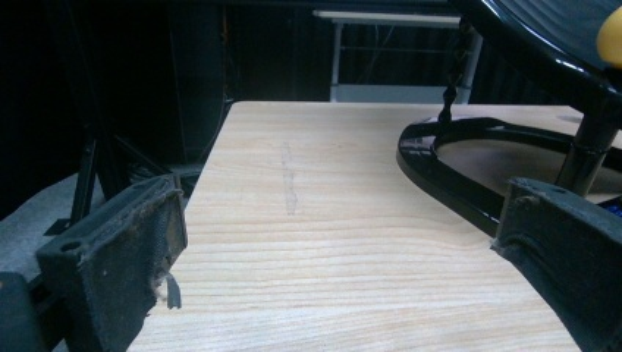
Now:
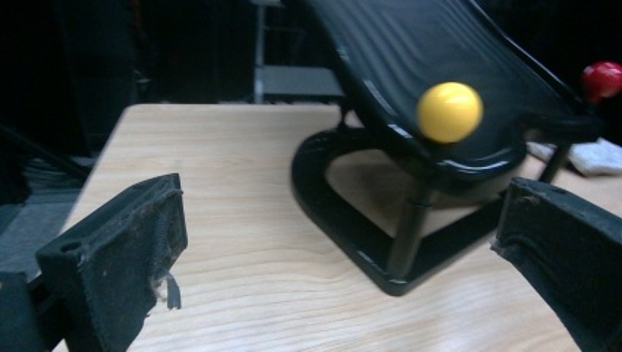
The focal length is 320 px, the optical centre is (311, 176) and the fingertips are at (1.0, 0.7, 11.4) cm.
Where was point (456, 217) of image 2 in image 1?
[605, 199]
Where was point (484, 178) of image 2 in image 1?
out of view
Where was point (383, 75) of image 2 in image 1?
[535, 15]
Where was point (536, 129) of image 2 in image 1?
out of view
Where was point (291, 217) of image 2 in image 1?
[407, 191]
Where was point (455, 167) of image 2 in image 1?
out of view
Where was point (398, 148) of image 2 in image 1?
[567, 85]
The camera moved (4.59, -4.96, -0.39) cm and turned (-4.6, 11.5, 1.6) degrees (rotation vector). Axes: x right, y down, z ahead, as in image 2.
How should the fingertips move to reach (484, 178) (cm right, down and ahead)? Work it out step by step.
Match in image 1: out of view, so can't triangulate
Depth by eye ≈ 18.8 cm
Right of the camera = (x − centre x) × depth ÷ focal length = (484 − 311) × 18.8 ÷ 320 = 10.2 cm
Down from the camera = (y − centre y) × depth ÷ focal length = (178 − 176) × 18.8 ÷ 320 = 0.1 cm
Offset = (right, down, depth) − fingertips = (10.2, 0.1, 18.8) − (1.0, 0.7, 11.4) = (9.2, -0.6, 7.4) cm
Between the fingers? no
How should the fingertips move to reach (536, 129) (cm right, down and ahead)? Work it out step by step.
Match in image 1: out of view, so can't triangulate
Depth by eye ≈ 25.5 cm
Right of the camera ≈ 18.1 cm
Down from the camera ≈ -3.8 cm
Offset = (right, down, depth) − fingertips = (18.1, -3.8, 25.5) − (1.0, 0.7, 11.4) = (17.1, -4.5, 14.1) cm
Between the fingers? no
